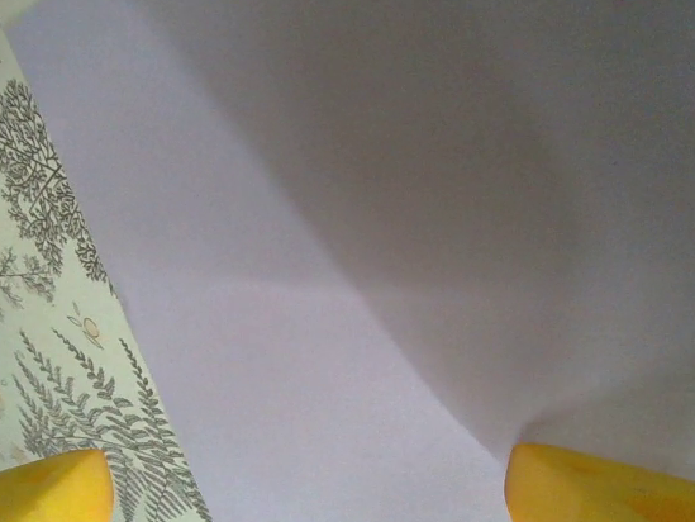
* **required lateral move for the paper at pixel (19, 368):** left
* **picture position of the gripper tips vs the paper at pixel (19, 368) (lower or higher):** lower
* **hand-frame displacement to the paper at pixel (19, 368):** left by 12.8 cm, down by 5.6 cm and forward by 11.4 cm
